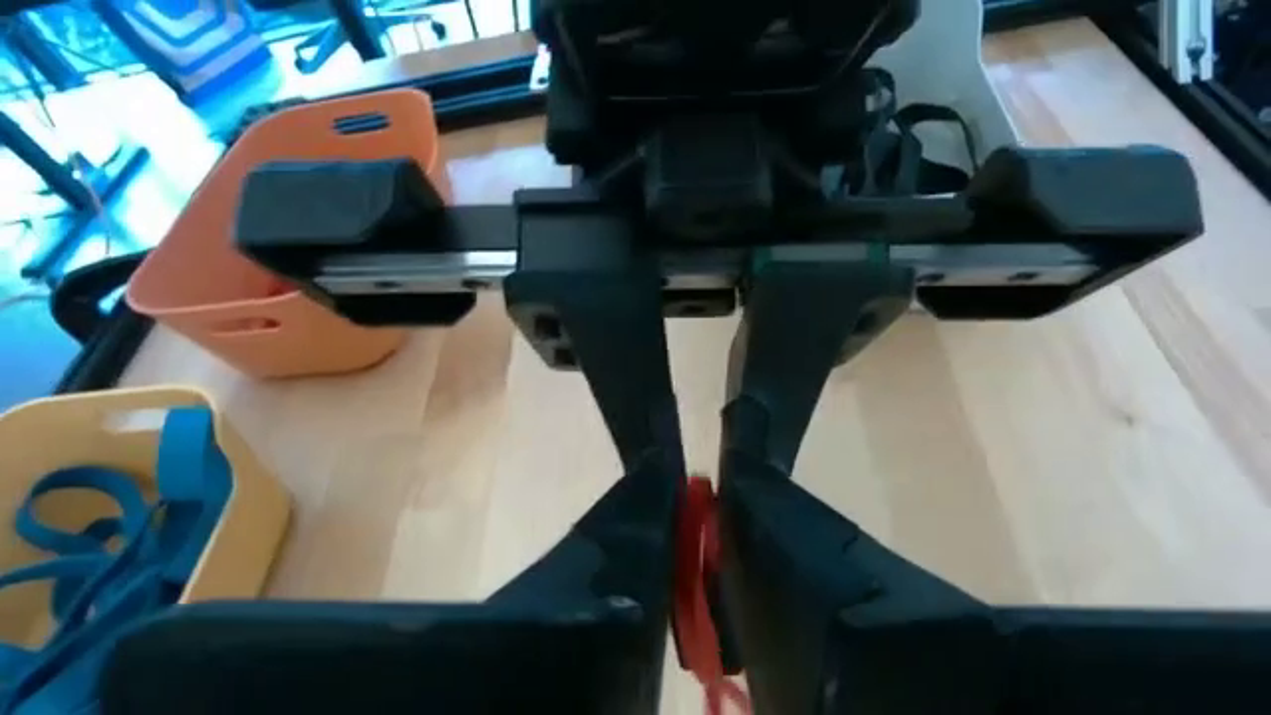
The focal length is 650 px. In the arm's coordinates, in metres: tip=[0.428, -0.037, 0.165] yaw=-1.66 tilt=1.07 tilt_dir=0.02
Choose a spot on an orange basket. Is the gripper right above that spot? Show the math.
Orange basket: at (201, 288)
Where the gripper would land: (767, 712)
Gap right in the picture: about -0.319 m
Gap up in the picture: about 0.243 m
Picture right, in the arm's axes = (cos(yaw), sin(yaw)) = (cos(-1.66), sin(-1.66)) = (-0.089, -0.996)
Picture up, in the arm's axes = (-sin(yaw), cos(yaw)) = (0.996, -0.089)
Move = gap right * picture right + gap up * picture up = -0.319 * (-0.089, -0.996) + 0.243 * (0.996, -0.089) = (0.270, 0.296) m
Target = tip + move = (0.428, -0.037) + (0.270, 0.296) = (0.698, 0.259) m
Length of the move = sqrt(0.270^2 + 0.296^2) = 0.401 m
Lined up (within 0.02 m)? 0.401 >= 0.02, so no
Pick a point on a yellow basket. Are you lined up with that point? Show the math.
Yellow basket: at (94, 428)
Where the gripper would land: (767, 712)
Gap right in the picture: about -0.316 m
Gap up in the picture: about 0.128 m
Picture right, in the arm's axes = (cos(yaw), sin(yaw)) = (cos(-1.66), sin(-1.66)) = (-0.089, -0.996)
Picture up, in the arm's axes = (-sin(yaw), cos(yaw)) = (0.996, -0.089)
Move = gap right * picture right + gap up * picture up = -0.316 * (-0.089, -0.996) + 0.128 * (0.996, -0.089) = (0.156, 0.303) m
Target = tip + move = (0.428, -0.037) + (0.156, 0.303) = (0.584, 0.266) m
Length of the move = sqrt(0.156^2 + 0.303^2) = 0.341 m
Lined up (within 0.02 m)? 0.341 >= 0.02, so no
